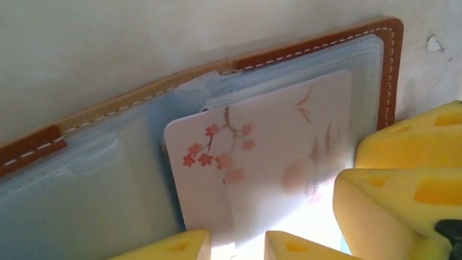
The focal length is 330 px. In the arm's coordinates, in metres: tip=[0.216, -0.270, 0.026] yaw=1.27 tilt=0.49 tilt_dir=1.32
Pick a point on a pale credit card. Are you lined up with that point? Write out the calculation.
Pale credit card: pixel (256, 147)
Spot straight below the gripper: (231, 238)
Error right in the image ≈ 0.007 m
Error up in the image ≈ 0.027 m
Image right, in the arm's axes = (cos(yaw), sin(yaw)) = (cos(1.27), sin(1.27)) = (0.296, 0.955)
Image up, in the arm's axes = (-sin(yaw), cos(yaw)) = (-0.955, 0.296)
Move = error right × image right + error up × image up = 0.007 × (0.296, 0.955) + 0.027 × (-0.955, 0.296) = (-0.024, 0.015) m
New position = tip + move = (0.216, -0.270) + (-0.024, 0.015) = (0.192, -0.255) m
Distance to move = √((-0.024)² + 0.015²) = 0.028 m
Lined up (within 0.02 m)? 0.028 ≥ 0.02, so no
